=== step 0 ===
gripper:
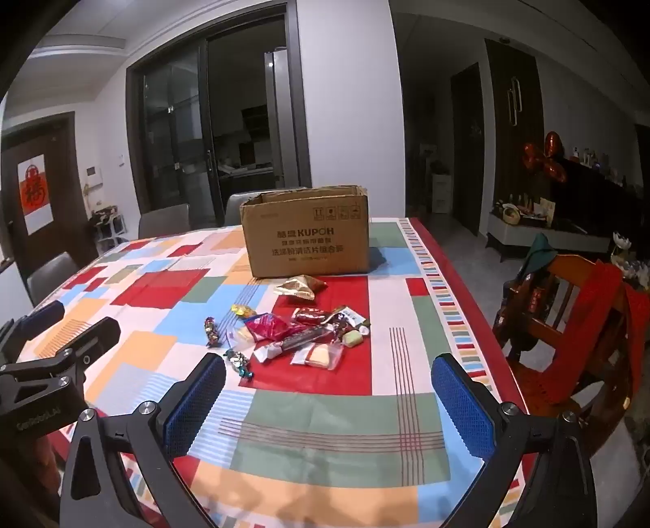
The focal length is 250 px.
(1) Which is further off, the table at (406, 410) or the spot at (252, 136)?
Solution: the spot at (252, 136)
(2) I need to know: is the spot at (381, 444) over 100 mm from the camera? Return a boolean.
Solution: true
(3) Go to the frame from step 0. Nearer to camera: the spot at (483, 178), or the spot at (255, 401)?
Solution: the spot at (255, 401)
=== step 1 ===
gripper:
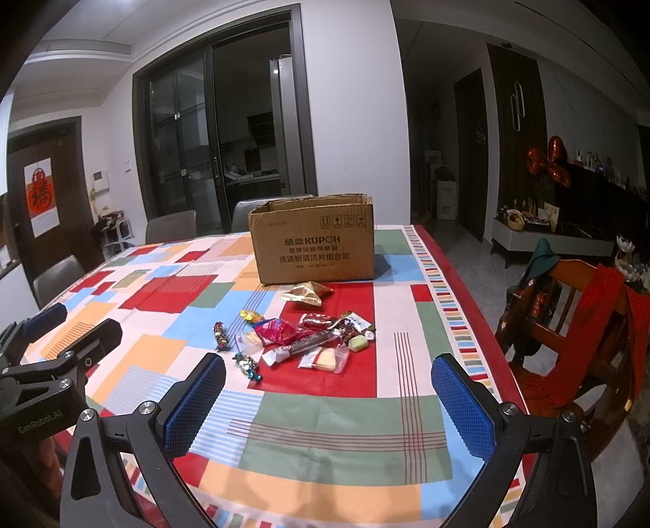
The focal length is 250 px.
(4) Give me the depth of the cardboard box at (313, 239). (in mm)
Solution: 458 mm
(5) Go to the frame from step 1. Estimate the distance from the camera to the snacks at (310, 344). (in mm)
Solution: 329 mm
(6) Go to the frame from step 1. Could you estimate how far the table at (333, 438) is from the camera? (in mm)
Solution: 216 mm
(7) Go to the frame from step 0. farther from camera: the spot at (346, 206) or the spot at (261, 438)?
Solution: the spot at (346, 206)
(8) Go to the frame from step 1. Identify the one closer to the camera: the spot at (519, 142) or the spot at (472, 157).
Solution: the spot at (519, 142)
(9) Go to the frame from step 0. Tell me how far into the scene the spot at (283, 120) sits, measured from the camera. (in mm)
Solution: 1464 mm
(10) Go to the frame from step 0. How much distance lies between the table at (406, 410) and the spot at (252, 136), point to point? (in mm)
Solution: 4151 mm
